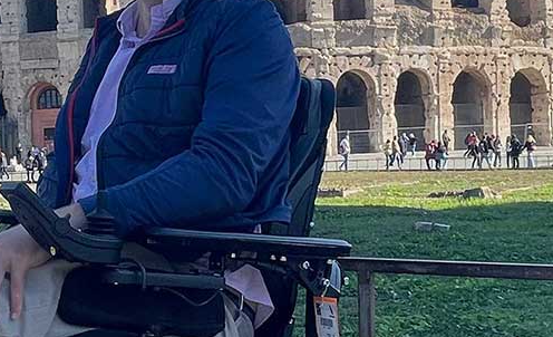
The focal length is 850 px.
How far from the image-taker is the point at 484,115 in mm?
34953

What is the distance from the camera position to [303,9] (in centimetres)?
3404

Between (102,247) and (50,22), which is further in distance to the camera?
(50,22)

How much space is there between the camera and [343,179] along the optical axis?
2275cm

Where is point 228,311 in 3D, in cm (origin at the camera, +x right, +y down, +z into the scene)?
(-11, 32, 191)

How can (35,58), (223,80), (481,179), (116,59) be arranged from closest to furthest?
(223,80)
(116,59)
(481,179)
(35,58)

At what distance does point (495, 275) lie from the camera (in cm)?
217

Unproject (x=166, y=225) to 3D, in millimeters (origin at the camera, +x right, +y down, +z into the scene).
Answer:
(-229, 118, 1760)

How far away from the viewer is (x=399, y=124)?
35872 mm

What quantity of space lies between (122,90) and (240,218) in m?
0.44

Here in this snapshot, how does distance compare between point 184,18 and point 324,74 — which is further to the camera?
point 324,74

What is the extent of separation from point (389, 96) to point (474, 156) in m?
5.45

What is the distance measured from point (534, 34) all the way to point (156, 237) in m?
35.3

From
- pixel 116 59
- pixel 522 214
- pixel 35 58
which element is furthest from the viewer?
pixel 35 58

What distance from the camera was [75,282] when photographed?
1.72m

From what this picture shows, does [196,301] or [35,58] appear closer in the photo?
[196,301]

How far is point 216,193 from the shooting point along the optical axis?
1.76m

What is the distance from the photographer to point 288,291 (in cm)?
199

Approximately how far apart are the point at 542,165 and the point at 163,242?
97.3 feet

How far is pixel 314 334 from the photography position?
1973 millimetres

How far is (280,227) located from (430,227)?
29.7ft

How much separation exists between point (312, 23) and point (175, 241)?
31508 millimetres

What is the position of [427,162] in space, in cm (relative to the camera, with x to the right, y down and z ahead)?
(497, -24, 2877)
